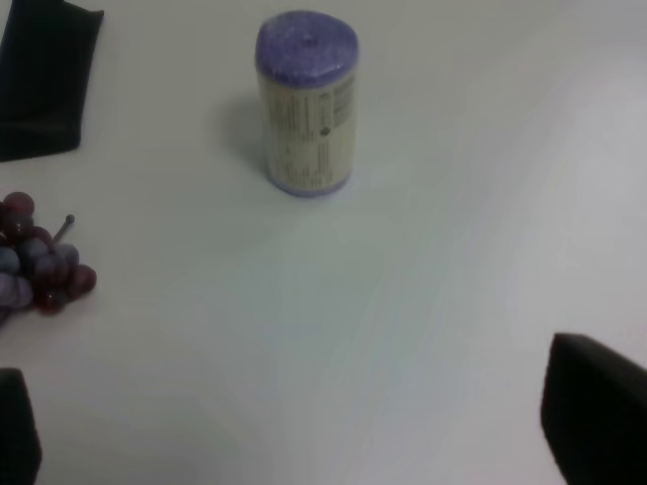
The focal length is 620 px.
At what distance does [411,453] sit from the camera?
350 millimetres

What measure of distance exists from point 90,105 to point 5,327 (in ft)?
0.651

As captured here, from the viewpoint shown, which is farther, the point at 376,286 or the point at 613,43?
the point at 613,43

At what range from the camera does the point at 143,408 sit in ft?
1.207

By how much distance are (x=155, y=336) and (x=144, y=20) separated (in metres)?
0.315

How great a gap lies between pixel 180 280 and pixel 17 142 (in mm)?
168

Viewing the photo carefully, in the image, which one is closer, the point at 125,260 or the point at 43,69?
the point at 125,260

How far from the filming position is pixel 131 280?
1.363ft

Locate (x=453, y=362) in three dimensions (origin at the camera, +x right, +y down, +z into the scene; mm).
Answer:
(76, 65, 380)

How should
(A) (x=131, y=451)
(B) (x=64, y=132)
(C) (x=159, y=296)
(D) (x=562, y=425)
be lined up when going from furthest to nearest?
1. (B) (x=64, y=132)
2. (C) (x=159, y=296)
3. (A) (x=131, y=451)
4. (D) (x=562, y=425)

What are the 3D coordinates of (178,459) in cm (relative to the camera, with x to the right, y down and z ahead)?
(-8.5, 11.5, 35.1)

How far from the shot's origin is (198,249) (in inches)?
16.86

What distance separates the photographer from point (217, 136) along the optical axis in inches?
19.05

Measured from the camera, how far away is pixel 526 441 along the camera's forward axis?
13.91 inches

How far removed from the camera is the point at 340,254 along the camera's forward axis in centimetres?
42.4

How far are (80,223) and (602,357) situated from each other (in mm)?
405

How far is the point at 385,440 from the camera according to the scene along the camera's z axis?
35.5 centimetres

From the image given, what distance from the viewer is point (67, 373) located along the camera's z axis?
14.98 inches

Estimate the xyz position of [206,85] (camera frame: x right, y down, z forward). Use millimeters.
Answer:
(-101, -141, 515)

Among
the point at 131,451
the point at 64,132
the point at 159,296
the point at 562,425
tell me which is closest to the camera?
the point at 562,425

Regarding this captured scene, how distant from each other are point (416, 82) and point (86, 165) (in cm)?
26.8

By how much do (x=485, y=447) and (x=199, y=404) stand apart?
16.7cm

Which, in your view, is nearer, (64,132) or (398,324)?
(398,324)
